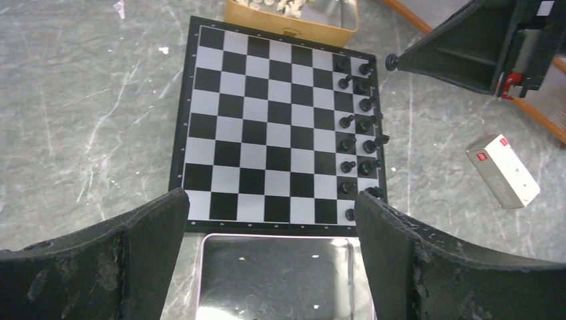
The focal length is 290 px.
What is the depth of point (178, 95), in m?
0.367
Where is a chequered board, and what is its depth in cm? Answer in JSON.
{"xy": [265, 103], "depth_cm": 38.0}
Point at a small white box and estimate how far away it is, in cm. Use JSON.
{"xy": [512, 183], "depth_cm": 44.8}
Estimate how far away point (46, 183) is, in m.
0.302
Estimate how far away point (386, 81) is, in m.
0.472
